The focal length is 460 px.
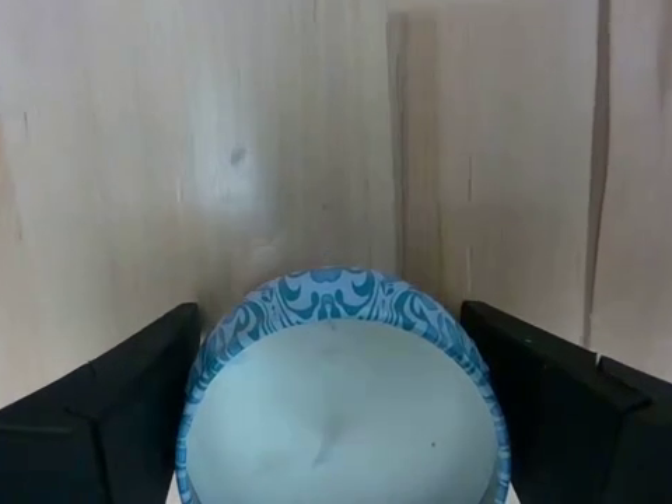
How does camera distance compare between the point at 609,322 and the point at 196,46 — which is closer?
the point at 196,46

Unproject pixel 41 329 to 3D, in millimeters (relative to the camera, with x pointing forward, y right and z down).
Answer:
(103, -71, 19)

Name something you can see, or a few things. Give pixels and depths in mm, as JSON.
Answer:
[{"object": "blue-patterned tealight cup", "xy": [339, 385], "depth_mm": 88}]

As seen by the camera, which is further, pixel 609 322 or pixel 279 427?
pixel 609 322

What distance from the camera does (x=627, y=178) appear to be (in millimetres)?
105

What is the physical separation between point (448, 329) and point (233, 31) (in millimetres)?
73

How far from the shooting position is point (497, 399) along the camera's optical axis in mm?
90

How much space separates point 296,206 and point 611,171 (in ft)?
0.23

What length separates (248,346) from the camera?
0.08 meters

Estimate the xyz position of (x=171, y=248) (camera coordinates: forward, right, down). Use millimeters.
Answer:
(101, -38, -1)

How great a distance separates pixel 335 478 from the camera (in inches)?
3.67

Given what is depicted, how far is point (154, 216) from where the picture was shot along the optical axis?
0.10 meters

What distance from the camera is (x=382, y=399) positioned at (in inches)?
3.49

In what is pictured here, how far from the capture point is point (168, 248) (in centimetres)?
10.1

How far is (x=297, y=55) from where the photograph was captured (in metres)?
0.10

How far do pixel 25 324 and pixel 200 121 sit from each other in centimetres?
6.5
